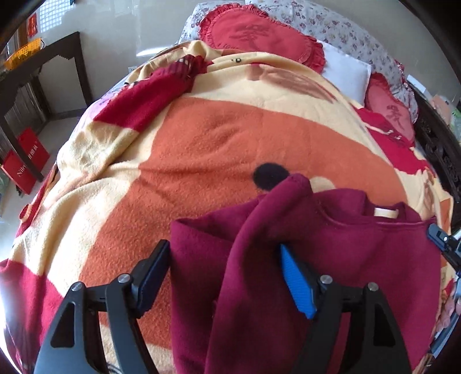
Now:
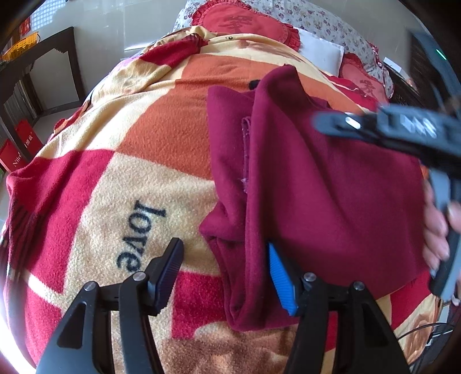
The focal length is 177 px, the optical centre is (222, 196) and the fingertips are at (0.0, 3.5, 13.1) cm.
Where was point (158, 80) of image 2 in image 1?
[120, 157]
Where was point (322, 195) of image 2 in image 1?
out of view
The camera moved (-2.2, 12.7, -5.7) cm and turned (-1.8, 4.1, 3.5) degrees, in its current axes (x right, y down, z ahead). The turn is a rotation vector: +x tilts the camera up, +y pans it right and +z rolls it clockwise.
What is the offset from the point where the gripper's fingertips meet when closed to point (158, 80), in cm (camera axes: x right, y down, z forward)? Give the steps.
In image 1: (120, 157)
Lens distortion: too large to triangulate
Depth by eye ≈ 20.0 cm
Right of the camera ≈ -9.3 cm
Down from the camera ≈ -16.7 cm
From the fingertips = (right, down, depth) - fingertips = (-9.3, -16.7, 20.0) - (0.0, 3.5, 13.1) = (-9.3, -20.2, 6.9) cm
If I closed now, would that point be between the fingertips? no
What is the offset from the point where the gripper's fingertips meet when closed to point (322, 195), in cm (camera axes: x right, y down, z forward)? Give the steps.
In image 1: out of view, so can't triangulate
Depth by eye ≈ 11.4 cm
Right of the camera ≈ 7.3 cm
Down from the camera ≈ -0.1 cm
From the fingertips = (right, down, depth) - fingertips = (7.3, -0.1, 11.4) - (0.0, 3.5, 13.1) = (7.3, -3.6, -1.7) cm
If I closed now, would that point be between the fingertips? no
